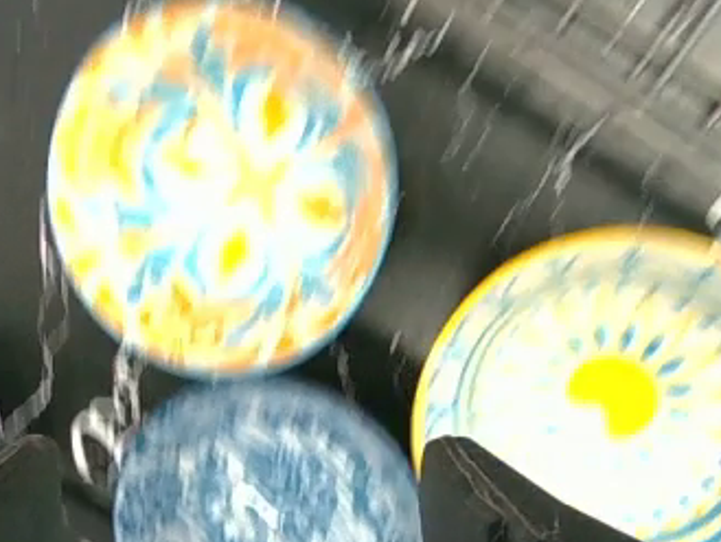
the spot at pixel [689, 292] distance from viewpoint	27.2 cm
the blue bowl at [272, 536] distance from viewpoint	34.1 cm
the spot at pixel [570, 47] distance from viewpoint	30.7 cm
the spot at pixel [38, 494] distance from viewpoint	13.5 cm
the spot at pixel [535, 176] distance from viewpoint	31.4 cm
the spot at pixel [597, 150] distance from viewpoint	30.9 cm
